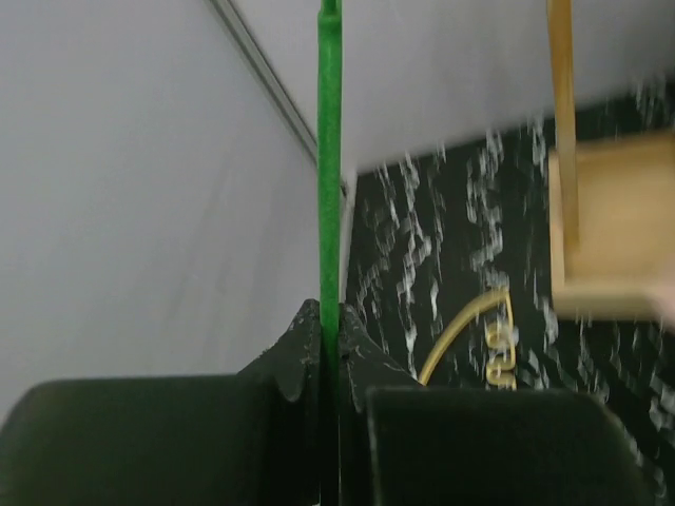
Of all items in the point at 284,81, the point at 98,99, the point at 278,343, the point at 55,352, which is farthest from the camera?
the point at 284,81

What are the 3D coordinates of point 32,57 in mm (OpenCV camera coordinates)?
(-274, -178, 364)

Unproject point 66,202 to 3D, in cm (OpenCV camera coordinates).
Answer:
(-24.9, -4.9, 37.2)

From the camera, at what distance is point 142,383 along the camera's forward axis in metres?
0.034

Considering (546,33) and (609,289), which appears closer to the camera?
(609,289)

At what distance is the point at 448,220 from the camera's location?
714mm

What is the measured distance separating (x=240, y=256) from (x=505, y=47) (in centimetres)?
51.2

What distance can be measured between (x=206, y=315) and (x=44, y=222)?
0.648 ft

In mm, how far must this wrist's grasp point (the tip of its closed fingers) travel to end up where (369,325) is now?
511

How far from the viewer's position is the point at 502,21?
1.973 ft

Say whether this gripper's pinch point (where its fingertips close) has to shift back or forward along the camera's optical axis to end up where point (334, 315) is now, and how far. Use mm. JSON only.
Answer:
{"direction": "back", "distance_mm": 36}

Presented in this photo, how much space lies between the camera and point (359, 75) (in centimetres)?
68.8

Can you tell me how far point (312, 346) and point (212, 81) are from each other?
1.919 ft

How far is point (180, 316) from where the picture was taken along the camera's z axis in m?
0.461

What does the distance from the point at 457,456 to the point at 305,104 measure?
0.767 meters

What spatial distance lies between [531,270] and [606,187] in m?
0.164

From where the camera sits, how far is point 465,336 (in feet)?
1.854

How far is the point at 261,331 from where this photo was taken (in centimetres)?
57.1

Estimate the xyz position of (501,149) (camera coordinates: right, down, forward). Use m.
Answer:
(0.301, -0.200, 0.759)

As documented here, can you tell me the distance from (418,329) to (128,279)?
0.392 m

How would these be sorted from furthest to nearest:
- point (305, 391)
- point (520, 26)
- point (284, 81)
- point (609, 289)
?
point (284, 81) → point (520, 26) → point (609, 289) → point (305, 391)

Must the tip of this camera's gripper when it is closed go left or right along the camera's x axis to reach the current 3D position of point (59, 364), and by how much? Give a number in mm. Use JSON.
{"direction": "left", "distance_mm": 234}

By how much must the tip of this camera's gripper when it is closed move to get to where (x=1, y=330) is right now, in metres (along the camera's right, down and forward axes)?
(-0.254, 0.037, 0.159)

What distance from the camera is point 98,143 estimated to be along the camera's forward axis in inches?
16.15

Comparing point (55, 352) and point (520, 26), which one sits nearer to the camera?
point (55, 352)

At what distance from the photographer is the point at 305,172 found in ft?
2.502
